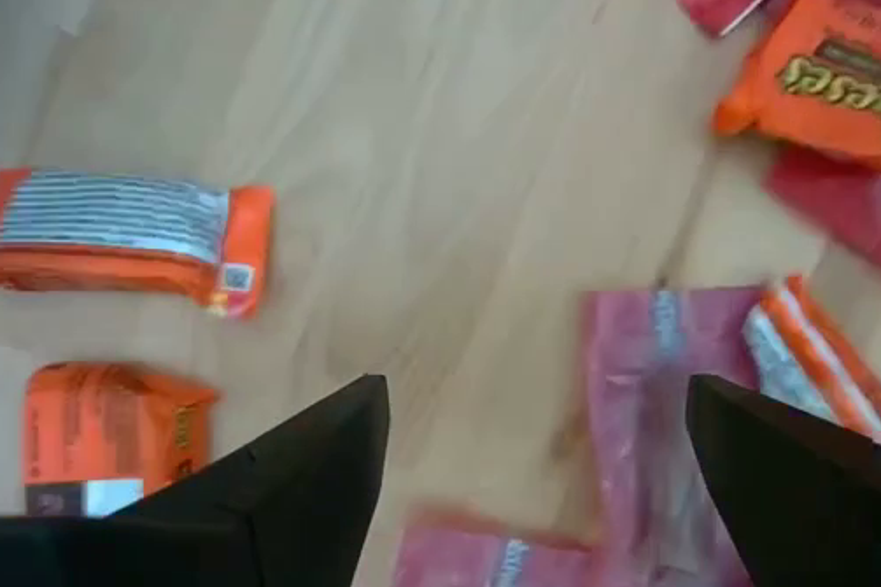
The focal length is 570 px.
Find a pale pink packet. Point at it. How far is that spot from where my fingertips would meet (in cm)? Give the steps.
Where the fingertips would meet: pixel (537, 403), depth ~ 11.0 cm
Pale pink packet: pixel (470, 570), depth ~ 17.6 cm
Forward = object depth - fingertip depth = 17.6 - 11.0 = 6.6 cm
Right of the fingertips ~ -1.5 cm
Down from the fingertips ~ 6.4 cm
Total distance = sqrt(forward**2 + right**2 + down**2) = sqrt(6.6**2 + (-1.5)**2 + 6.4**2) = 9.3 cm
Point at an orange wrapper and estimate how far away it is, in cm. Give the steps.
Position in the image: (69, 230)
Opposite edges: (105, 287), (112, 175)
Span in the image = sqrt((112 - 105)**2 + (287 - 175)**2) = 112 px
Actual span ~ 3.1 cm
Depth = focal length * actual span / span in the image = 570 * 3.1 / 112 = 15.8 cm
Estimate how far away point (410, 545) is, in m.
0.175
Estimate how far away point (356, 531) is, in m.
0.099
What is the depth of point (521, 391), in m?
0.177
